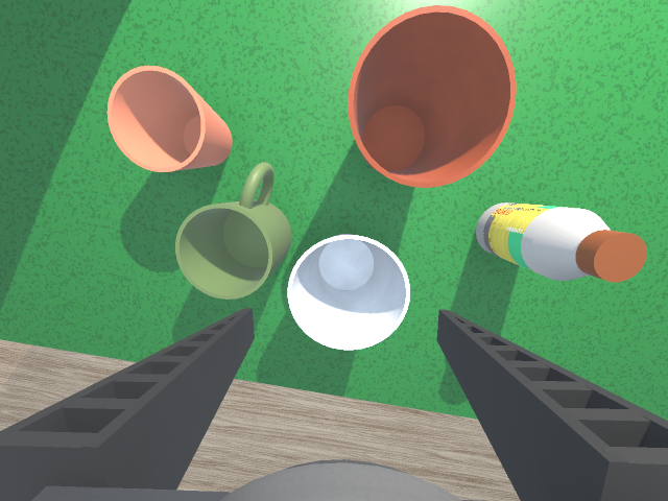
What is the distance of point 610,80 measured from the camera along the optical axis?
9.67 inches

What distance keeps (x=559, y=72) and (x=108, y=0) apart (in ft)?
1.344

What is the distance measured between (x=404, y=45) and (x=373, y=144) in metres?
0.097

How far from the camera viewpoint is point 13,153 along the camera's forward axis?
273 millimetres

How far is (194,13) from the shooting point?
0.242 metres

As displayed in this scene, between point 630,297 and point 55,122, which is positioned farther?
point 630,297

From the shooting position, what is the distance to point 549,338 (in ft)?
0.991

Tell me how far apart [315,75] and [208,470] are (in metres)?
1.809

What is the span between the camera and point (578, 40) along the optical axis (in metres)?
0.239

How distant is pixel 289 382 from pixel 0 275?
1.130 feet

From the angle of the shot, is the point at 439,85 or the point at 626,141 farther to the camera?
the point at 626,141

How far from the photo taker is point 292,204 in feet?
0.909

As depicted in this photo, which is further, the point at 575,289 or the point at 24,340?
the point at 24,340

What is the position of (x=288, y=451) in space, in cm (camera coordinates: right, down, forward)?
(-22.3, 98.8, 133.7)

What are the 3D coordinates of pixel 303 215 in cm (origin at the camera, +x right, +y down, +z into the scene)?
(-3.2, -3.6, 27.9)

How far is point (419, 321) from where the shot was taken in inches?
11.88

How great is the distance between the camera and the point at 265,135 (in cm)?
26.3

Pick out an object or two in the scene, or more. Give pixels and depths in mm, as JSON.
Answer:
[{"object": "cup", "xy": [349, 292], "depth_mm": 286}, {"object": "bottle", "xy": [559, 242], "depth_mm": 182}, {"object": "mug", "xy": [235, 241], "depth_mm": 283}]
